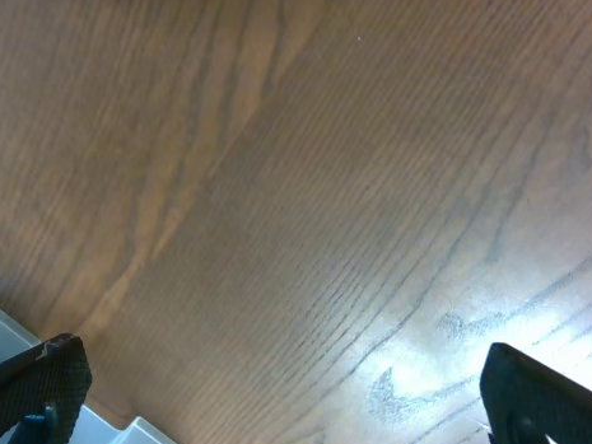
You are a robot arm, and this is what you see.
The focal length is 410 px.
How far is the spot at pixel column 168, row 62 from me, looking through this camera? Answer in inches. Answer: I'd say 10.6 in.
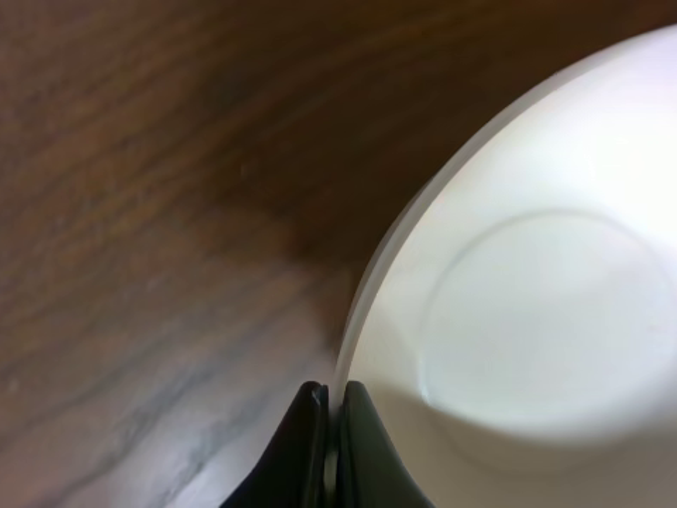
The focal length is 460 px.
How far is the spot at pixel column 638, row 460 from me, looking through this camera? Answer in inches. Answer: I'd say 5.7 in.
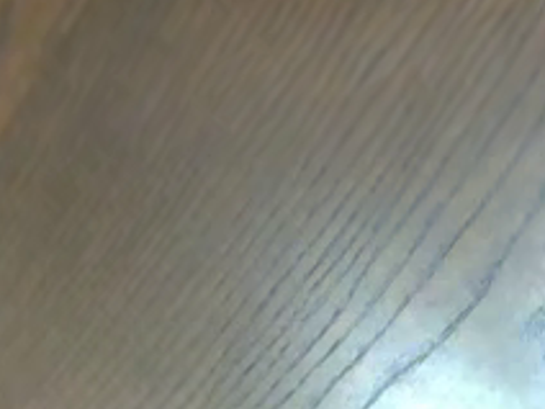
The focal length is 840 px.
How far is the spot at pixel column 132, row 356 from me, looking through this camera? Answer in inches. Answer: I'd say 12.3 in.
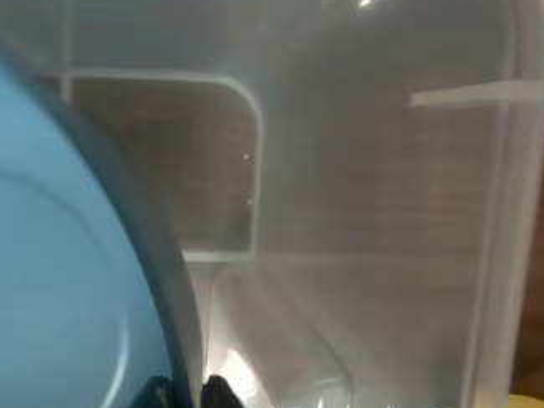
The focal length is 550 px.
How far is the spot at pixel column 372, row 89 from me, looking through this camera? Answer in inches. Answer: I'd say 8.8 in.
